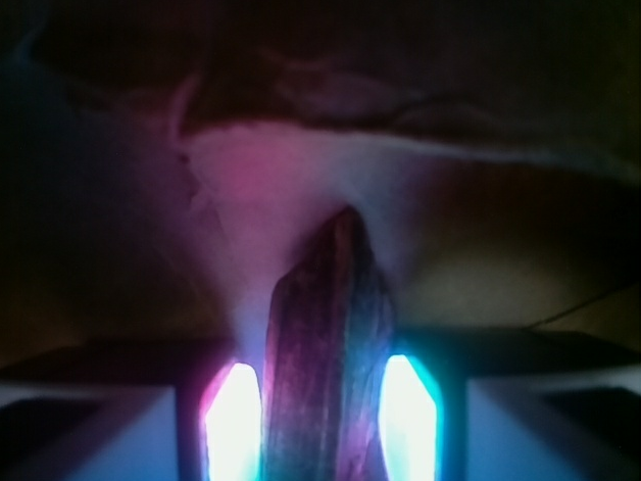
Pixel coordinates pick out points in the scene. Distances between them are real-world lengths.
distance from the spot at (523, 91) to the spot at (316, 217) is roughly 4.2 cm
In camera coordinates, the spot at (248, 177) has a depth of 6.2 cm.
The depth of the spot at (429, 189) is 6.2 cm.
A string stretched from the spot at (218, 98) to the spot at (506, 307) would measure 6.7 cm.
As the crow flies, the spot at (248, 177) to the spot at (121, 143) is 2.4 cm.
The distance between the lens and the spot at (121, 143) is 5.9 cm.
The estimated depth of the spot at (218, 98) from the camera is 5.7 cm.
